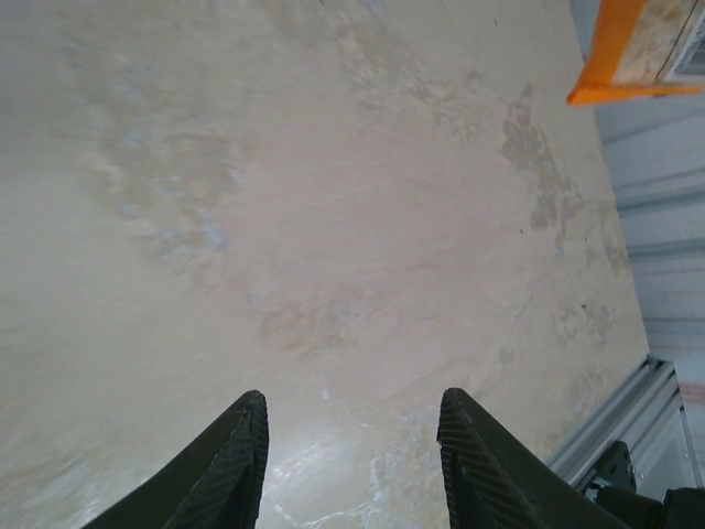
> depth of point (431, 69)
approximately 16 inches
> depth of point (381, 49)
approximately 15 inches
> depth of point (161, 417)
approximately 10 inches
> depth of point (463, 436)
approximately 3 inches
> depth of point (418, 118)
approximately 15 inches
